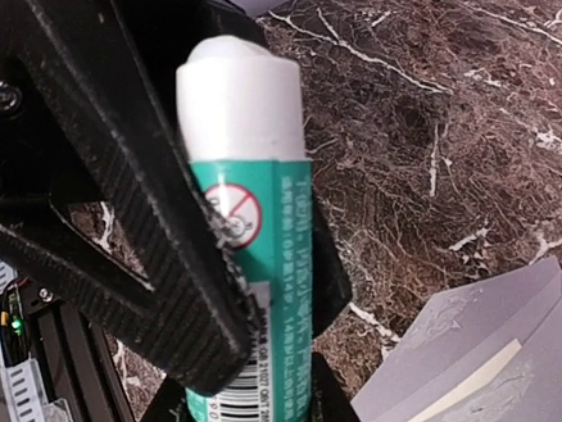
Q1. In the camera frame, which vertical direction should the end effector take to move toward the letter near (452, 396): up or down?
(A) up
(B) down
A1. B

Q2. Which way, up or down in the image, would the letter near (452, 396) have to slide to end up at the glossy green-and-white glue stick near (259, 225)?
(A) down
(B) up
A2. B

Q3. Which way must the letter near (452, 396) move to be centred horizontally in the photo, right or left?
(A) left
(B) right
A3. A

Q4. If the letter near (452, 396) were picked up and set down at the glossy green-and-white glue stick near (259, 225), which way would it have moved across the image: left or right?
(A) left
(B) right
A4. A

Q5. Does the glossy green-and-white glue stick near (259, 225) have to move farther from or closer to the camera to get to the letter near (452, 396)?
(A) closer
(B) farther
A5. B

